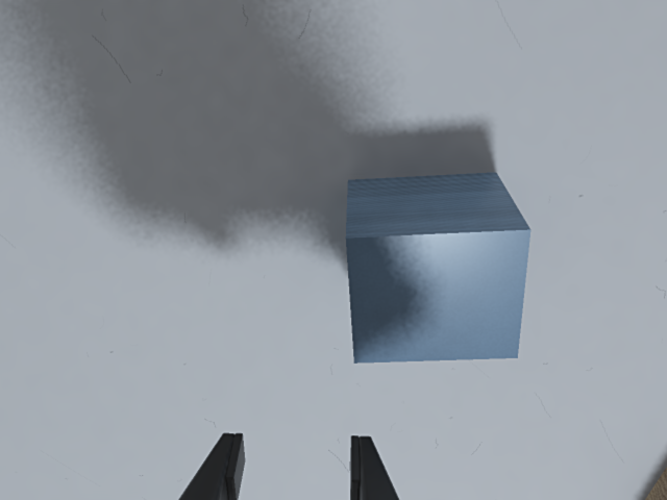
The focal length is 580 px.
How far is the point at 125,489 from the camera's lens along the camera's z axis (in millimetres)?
266

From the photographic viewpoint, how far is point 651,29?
0.542 feet

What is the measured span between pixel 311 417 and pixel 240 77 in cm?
14.0

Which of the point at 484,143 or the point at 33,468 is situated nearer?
the point at 484,143

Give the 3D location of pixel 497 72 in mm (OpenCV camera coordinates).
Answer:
(49, -53, 172)

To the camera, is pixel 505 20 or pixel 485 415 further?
pixel 485 415

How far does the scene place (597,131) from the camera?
0.180 meters

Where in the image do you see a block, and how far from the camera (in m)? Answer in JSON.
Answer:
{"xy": [435, 268], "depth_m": 0.156}

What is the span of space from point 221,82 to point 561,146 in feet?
0.354

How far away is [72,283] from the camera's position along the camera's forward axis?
0.214m

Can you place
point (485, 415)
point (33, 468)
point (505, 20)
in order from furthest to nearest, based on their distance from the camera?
point (33, 468) > point (485, 415) > point (505, 20)

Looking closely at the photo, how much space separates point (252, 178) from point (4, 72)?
0.082m

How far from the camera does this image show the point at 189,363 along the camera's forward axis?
0.753 ft

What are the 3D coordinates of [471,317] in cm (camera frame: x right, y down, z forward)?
(3.9, 1.9, 16.4)

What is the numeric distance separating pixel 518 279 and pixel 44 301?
0.171 meters

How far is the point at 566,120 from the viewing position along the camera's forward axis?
0.178 meters

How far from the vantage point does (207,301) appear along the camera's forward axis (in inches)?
8.47

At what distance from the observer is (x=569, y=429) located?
0.239m
